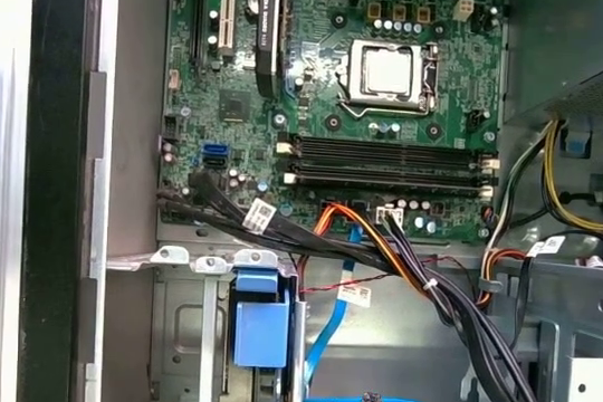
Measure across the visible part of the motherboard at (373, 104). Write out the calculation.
Actual span: about 24.2 cm
Edge pixels: (165, 96), (496, 110)
Span in the image = sqrt((496 - 165)^2 + (110 - 96)^2) = 331 px
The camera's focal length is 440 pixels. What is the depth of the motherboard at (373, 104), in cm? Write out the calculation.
Distance from the camera = focal length * actual span / span in the image = 440 * 24.2 / 331 = 32.2 cm
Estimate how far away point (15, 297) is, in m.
0.155
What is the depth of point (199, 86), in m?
0.310
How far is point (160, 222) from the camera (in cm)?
31.7
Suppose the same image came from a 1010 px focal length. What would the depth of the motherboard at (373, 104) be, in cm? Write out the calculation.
Distance from the camera = focal length * actual span / span in the image = 1010 * 24.2 / 331 = 73.8 cm
